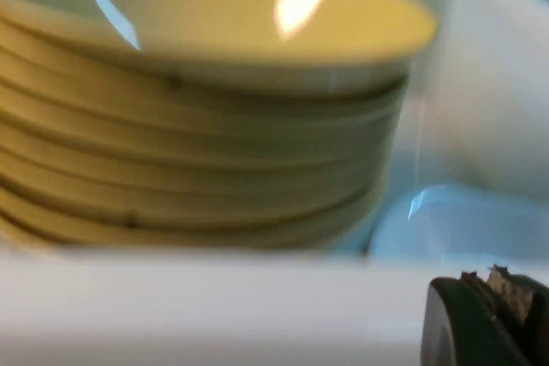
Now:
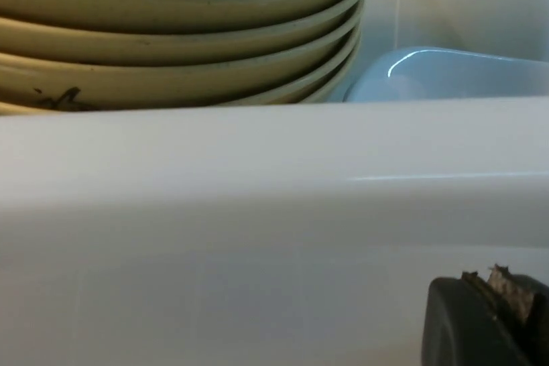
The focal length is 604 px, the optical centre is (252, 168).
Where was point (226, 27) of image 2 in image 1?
[263, 181]
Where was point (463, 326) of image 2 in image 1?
on the gripper
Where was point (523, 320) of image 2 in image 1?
on the gripper
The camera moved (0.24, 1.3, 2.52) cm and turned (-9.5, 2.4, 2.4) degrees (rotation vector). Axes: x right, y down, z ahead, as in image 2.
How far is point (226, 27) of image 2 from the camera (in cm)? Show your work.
Match in image 1: (263, 181)
Lens distortion: small
Corrected for the turn = (263, 181) rotated by (9.5, -2.4, -2.4) degrees = (236, 80)
Parallax in y = 80 − 27 = 53 px
Pixels from centre = 80 − 168 = -88 px
Depth = (focal length × move down − pixels from centre × move ahead) / parallax = (604 × 1.3 − (-88) × 2.52) / 53 = (785.2 − (-221.76)) / 53 = 1006.96 / 53 = 19.0 cm
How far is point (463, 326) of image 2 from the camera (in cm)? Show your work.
Match in image 1: it moves with the camera, so can't triangulate
Depth by eye ≈ 9.8 cm
